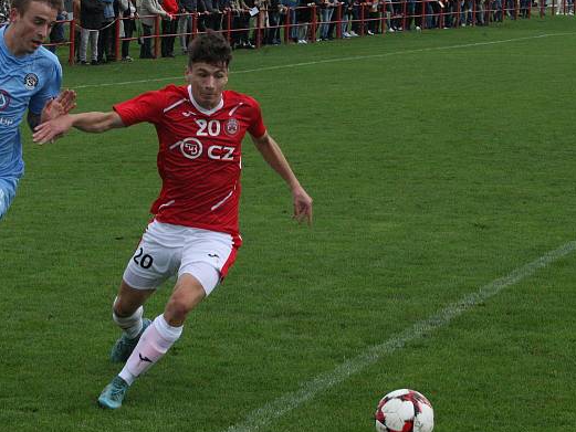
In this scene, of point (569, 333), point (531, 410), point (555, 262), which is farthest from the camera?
point (555, 262)

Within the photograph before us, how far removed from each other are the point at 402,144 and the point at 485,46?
1998 centimetres

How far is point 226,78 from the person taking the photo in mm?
6674

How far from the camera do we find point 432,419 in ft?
20.0

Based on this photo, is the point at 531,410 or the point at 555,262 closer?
the point at 531,410

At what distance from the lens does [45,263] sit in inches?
402

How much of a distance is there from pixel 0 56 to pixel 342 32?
32.1m

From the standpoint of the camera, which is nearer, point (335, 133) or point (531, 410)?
point (531, 410)

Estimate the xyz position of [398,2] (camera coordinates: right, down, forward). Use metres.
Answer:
(3.38, -6.54, 42.86)

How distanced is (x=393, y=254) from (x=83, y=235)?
259 centimetres

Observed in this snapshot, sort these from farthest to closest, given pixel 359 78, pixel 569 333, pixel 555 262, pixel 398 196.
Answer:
pixel 359 78, pixel 398 196, pixel 555 262, pixel 569 333

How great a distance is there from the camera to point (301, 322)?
8452 mm

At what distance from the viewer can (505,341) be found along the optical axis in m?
7.99

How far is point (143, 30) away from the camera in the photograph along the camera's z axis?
32.7 m

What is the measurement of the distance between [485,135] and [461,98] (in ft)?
15.2

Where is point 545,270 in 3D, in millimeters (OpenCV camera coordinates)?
(1838, 387, 10024)

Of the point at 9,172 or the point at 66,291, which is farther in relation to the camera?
the point at 66,291

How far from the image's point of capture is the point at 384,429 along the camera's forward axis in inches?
236

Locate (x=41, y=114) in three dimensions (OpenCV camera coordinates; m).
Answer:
(-1.30, -0.54, 7.31)

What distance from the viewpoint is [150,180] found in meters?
14.3

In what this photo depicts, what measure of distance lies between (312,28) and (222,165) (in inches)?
1208

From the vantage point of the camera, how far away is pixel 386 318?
28.0 ft

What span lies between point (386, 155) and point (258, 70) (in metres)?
12.4
